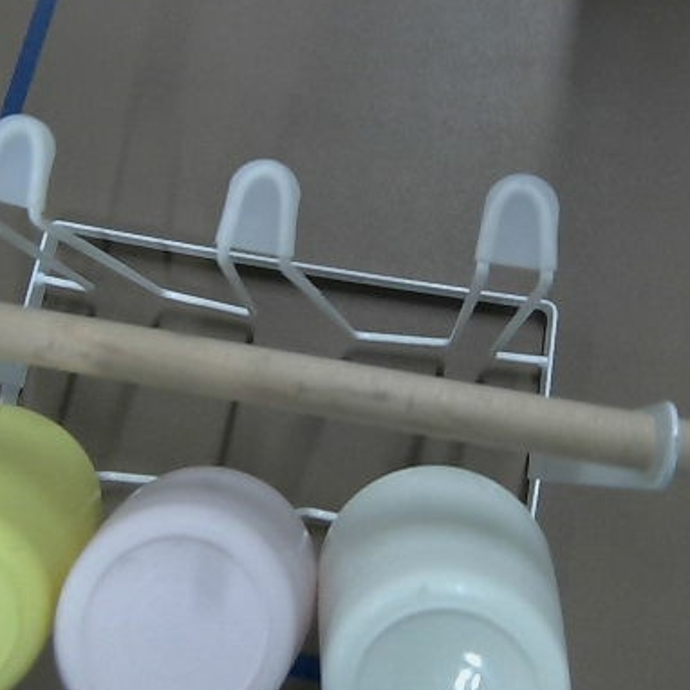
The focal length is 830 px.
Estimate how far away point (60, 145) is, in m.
0.393
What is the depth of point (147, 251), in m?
0.379
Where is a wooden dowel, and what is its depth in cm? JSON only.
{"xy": [492, 416], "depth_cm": 18.9}
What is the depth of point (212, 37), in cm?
40.3
